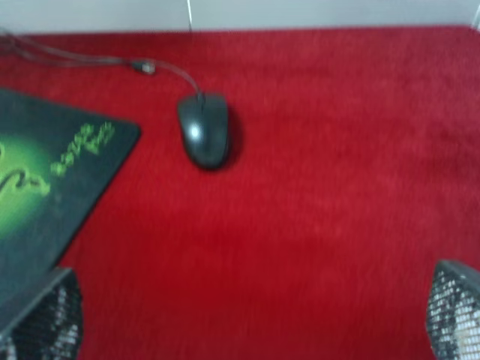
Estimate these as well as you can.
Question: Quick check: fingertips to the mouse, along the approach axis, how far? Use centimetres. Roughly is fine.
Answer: around 39cm

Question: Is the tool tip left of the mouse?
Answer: no

